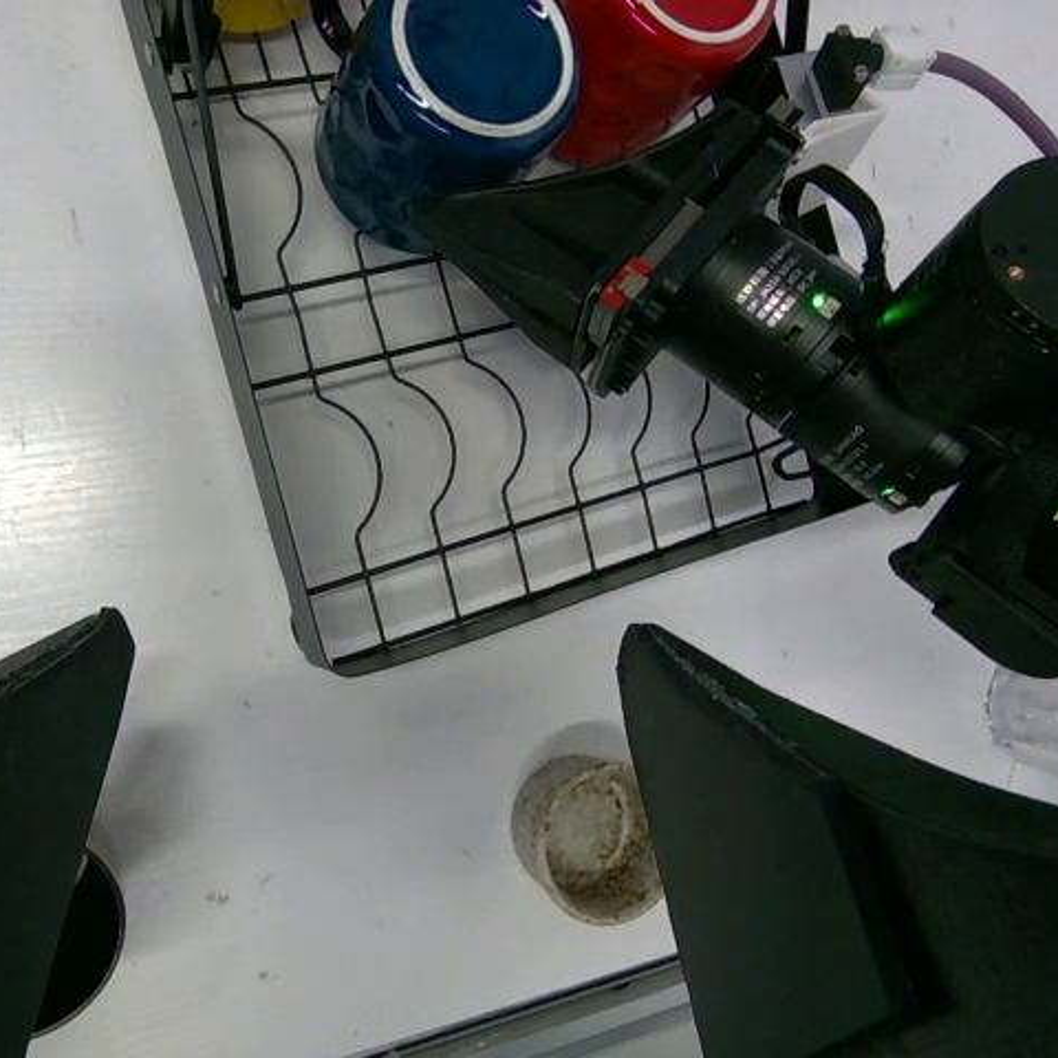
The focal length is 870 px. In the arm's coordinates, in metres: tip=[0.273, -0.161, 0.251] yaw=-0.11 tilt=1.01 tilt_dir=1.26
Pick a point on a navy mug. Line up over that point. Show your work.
Navy mug: pixel (450, 98)
Going straight down, the gripper lands at: (226, 621)
Error right in the picture ≈ 0.058 m
Error up in the picture ≈ 0.183 m
Picture right, in the arm's axes = (cos(yaw), sin(yaw)) = (cos(-0.11), sin(-0.11)) = (0.994, -0.110)
Picture up, in the arm's axes = (-sin(yaw), cos(yaw)) = (0.110, 0.994)
Move = error right × picture right + error up × picture up = 0.058 × (0.994, -0.110) + 0.183 × (0.110, 0.994) = (0.078, 0.176) m
Target = tip + move = (0.273, -0.161) + (0.078, 0.176) = (0.351, 0.015) m
Length of the move = √(0.078² + 0.176²) = 0.193 m
Lined up before moving (within 0.02 m)? 0.193 ≥ 0.02, so no
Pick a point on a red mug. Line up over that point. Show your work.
Red mug: pixel (657, 56)
Going straight down, the gripper lands at: (226, 621)
Error right in the picture ≈ 0.148 m
Error up in the picture ≈ 0.225 m
Picture right, in the arm's axes = (cos(yaw), sin(yaw)) = (cos(-0.11), sin(-0.11)) = (0.994, -0.110)
Picture up, in the arm's axes = (-sin(yaw), cos(yaw)) = (0.110, 0.994)
Move = error right × picture right + error up × picture up = 0.148 × (0.994, -0.110) + 0.225 × (0.110, 0.994) = (0.172, 0.207) m
Target = tip + move = (0.273, -0.161) + (0.172, 0.207) = (0.445, 0.046) m
Length of the move = √(0.172² + 0.207²) = 0.269 m
Lined up before moving (within 0.02 m)? 0.269 ≥ 0.02, so no
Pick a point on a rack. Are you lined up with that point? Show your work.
Rack: pixel (450, 490)
Going straight down, the gripper lands at: (226, 621)
Error right in the picture ≈ 0.102 m
Error up in the picture ≈ 0.063 m
Picture right, in the arm's axes = (cos(yaw), sin(yaw)) = (cos(-0.11), sin(-0.11)) = (0.994, -0.110)
Picture up, in the arm's axes = (-sin(yaw), cos(yaw)) = (0.110, 0.994)
Move = error right × picture right + error up × picture up = 0.102 × (0.994, -0.110) + 0.063 × (0.110, 0.994) = (0.108, 0.051) m
Target = tip + move = (0.273, -0.161) + (0.108, 0.051) = (0.381, -0.110) m
Length of the move = √(0.108² + 0.051²) = 0.119 m
Lined up (within 0.02 m)? 0.119 ≥ 0.02, so no
